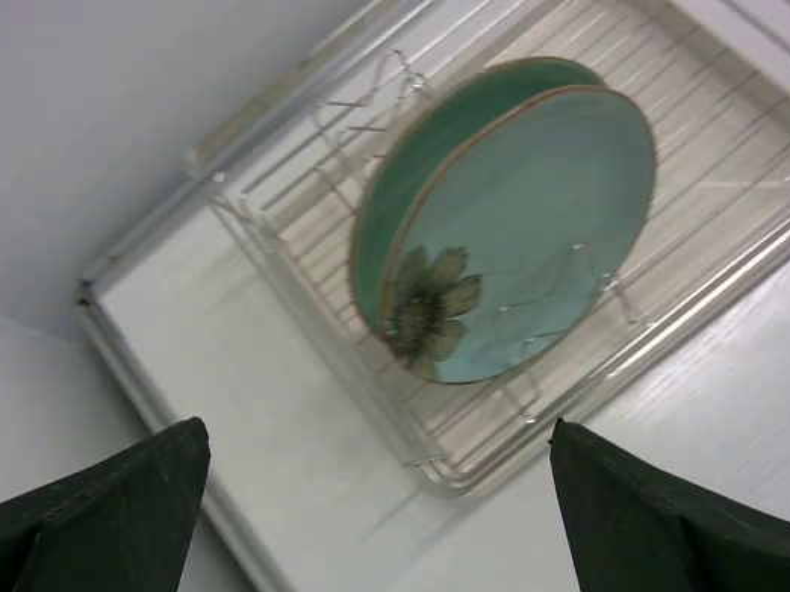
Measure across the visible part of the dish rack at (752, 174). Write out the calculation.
Real size ≈ 41.0 cm
Edges: (321, 353), (718, 41)
Apparent size = √((718 - 321)² + (353 - 41)²) = 505 px
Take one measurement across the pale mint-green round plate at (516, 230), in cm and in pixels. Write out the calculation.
Real size ≈ 19.4 cm
Edges: (396, 356), (641, 111)
Apparent size = √((641 - 396)² + (356 - 111)²) = 346 px
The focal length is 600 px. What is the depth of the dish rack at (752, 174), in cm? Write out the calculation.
Distance from the camera = focal length · real size / apparent size = 600 · 41.0 / 505 = 48.7 cm
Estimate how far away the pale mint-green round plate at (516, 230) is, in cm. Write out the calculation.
Distance from the camera = focal length · real size / apparent size = 600 · 19.4 / 346 = 33.6 cm
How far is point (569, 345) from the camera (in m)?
0.455
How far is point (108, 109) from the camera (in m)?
0.521
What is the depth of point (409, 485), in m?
0.475
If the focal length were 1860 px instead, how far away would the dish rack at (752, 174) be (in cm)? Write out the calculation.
Distance from the camera = focal length · real size / apparent size = 1860 · 41.0 / 505 = 151.0 cm
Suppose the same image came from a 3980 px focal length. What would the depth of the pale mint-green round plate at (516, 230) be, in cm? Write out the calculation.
Distance from the camera = focal length · real size / apparent size = 3980 · 19.4 / 346 = 223.2 cm
